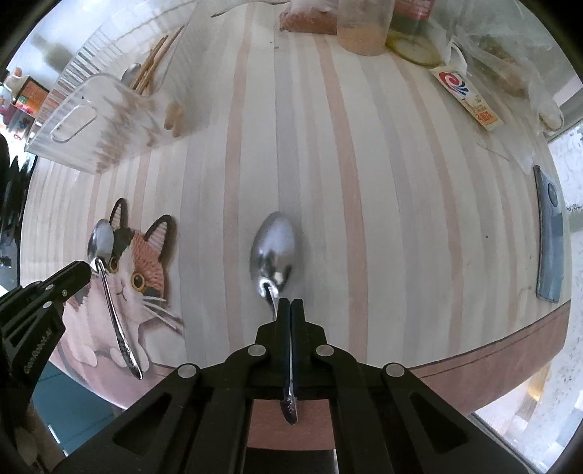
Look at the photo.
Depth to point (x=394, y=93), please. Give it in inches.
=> 5.0
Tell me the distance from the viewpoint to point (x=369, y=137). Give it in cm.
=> 12.4
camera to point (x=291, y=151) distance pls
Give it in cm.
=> 12.9
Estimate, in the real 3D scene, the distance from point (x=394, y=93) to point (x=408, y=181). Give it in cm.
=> 7.6
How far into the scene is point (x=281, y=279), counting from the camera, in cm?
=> 12.3
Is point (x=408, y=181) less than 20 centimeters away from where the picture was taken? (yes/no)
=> Yes.
